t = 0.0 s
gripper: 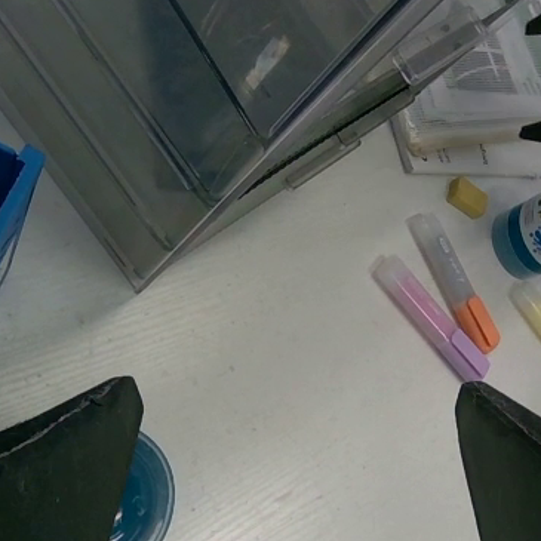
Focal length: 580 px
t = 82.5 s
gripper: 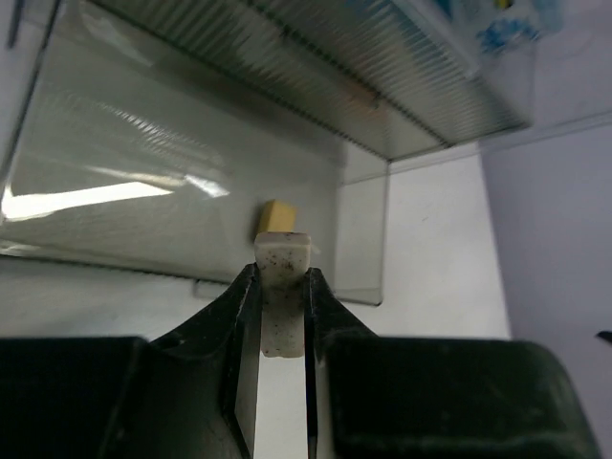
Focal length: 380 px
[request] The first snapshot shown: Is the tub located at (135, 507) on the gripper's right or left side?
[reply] Left.
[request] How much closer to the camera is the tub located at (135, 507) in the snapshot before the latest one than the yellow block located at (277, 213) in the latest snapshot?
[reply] 4.1 cm.
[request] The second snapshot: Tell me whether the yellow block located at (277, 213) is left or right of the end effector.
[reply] Left.
